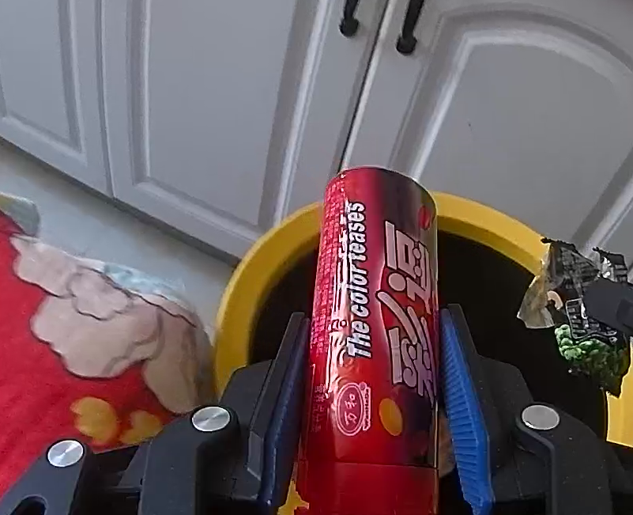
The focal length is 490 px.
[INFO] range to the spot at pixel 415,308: 0.107 m
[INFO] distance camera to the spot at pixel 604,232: 0.508 m
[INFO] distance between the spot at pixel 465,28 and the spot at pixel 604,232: 0.293 m
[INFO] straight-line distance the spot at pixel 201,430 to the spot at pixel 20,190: 1.041 m
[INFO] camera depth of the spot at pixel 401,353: 0.101 m
